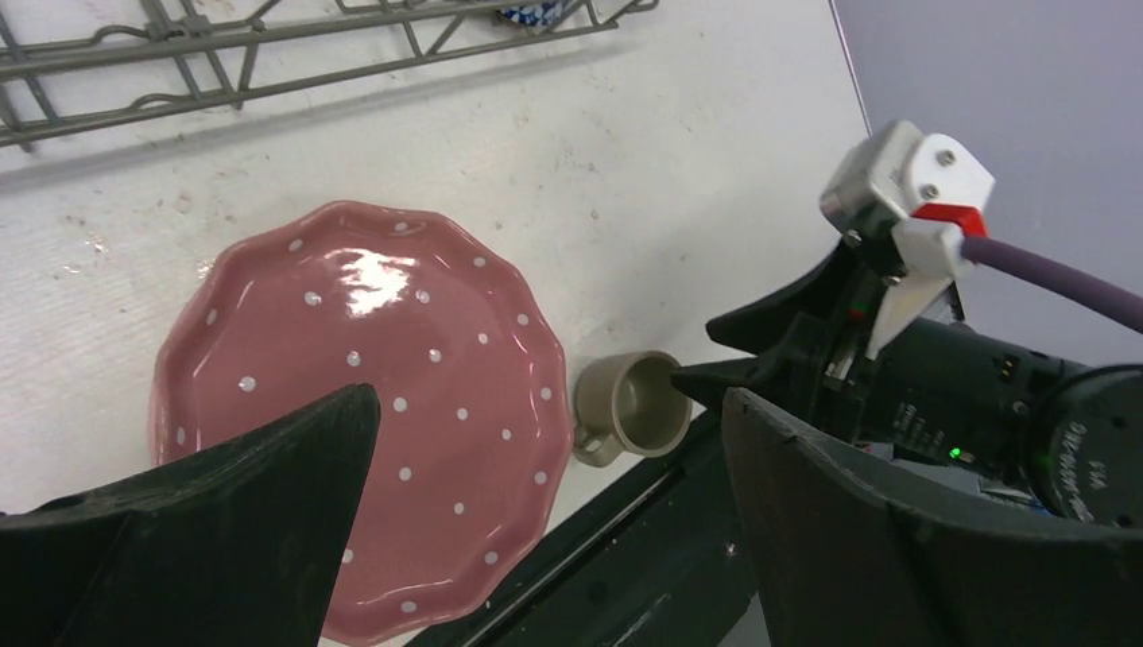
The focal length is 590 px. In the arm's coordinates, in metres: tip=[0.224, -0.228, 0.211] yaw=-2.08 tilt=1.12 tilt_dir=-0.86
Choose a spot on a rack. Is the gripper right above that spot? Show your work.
Rack: at (169, 39)
Where the gripper would land: (345, 397)
Gap right in the image ≈ -0.094 m
Gap up in the image ≈ 0.169 m
Image right, in the arm's axes = (cos(yaw), sin(yaw)) = (cos(-2.08), sin(-2.08)) = (-0.487, -0.873)
Image up, in the arm's axes = (-sin(yaw), cos(yaw)) = (0.873, -0.487)
Move = gap right × image right + gap up × image up = -0.094 × (-0.487, -0.873) + 0.169 × (0.873, -0.487) = (0.193, 0.000) m
New position = tip + move = (0.224, -0.228) + (0.193, 0.000) = (0.417, -0.228) m
Length of the move = √(0.193² + 0.000²) = 0.193 m
Lined up (within 0.02 m)? 0.193 ≥ 0.02, so no
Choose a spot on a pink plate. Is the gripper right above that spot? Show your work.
Pink plate: at (363, 295)
Where the gripper would land: (345, 397)
Gap right in the image ≈ -0.006 m, ignoring height (the point only appears right of the landing spot because of the viewpoint)
Gap up in the image ≈ 0.048 m
Image right, in the arm's axes = (cos(yaw), sin(yaw)) = (cos(-2.08), sin(-2.08)) = (-0.487, -0.873)
Image up, in the arm's axes = (-sin(yaw), cos(yaw)) = (0.873, -0.487)
Move = gap right × image right + gap up × image up = -0.006 × (-0.487, -0.873) + 0.048 × (0.873, -0.487) = (0.045, -0.018) m
New position = tip + move = (0.224, -0.228) + (0.045, -0.018) = (0.269, -0.246) m
Length of the move = √(0.045² + (-0.018)²) = 0.048 m
Lined up (within 0.02 m)? 0.048 ≥ 0.02, so no
